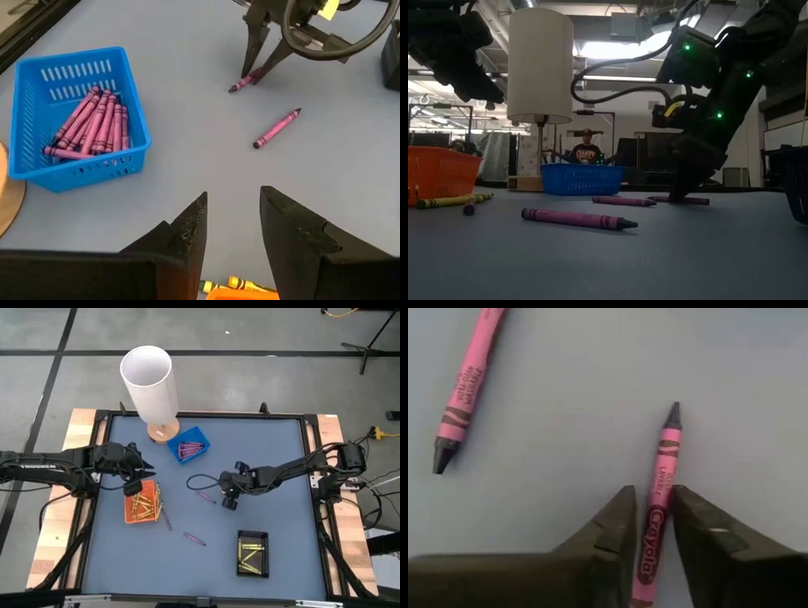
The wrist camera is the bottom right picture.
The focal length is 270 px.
The distance separating the pink crayon at pixel column 659, row 488 and pixel column 423, row 518 is roughly 8.5 centimetres.
The vector from pixel column 482, row 479 to pixel column 428, row 353 has a length of 5.4 centimetres.
The Euclidean distance from pixel column 599, row 389 to pixel column 625, row 429 measures 1.9 centimetres.
